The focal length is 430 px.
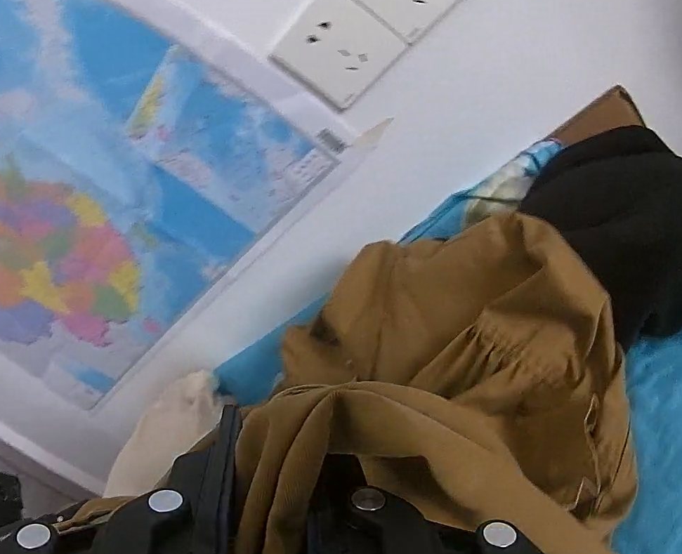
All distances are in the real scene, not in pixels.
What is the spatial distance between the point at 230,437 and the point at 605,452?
7.90 inches

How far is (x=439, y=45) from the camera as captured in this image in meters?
0.34

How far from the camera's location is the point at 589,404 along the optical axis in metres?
0.20

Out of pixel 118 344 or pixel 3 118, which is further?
pixel 118 344

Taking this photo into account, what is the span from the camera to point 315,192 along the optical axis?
46.0cm

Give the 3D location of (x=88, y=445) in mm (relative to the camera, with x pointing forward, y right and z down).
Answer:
(1103, -761, 515)

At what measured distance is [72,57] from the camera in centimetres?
34.5

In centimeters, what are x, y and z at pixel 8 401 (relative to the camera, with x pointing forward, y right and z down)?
(101.0, -100.1, 37.3)

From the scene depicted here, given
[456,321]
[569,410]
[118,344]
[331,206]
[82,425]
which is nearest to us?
[569,410]

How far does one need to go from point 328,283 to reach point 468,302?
0.969 feet

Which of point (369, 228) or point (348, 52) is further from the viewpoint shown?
point (369, 228)

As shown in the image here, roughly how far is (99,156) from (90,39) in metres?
0.14

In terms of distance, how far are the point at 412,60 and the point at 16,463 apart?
5.737 ft

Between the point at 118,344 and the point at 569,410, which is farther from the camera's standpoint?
the point at 118,344

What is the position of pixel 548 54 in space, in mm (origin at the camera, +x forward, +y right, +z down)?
(329, 196, -202)

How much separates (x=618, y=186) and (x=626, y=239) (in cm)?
6.0

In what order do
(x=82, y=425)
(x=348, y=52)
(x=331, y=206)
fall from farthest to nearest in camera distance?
(x=82, y=425) > (x=331, y=206) > (x=348, y=52)

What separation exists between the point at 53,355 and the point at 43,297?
20.5cm

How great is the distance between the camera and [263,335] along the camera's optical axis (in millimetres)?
632

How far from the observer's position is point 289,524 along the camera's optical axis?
77 millimetres

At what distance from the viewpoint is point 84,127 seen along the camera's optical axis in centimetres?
40.5

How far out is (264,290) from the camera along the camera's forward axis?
22.26 inches

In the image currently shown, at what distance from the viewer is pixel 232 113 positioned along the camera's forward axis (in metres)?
0.40
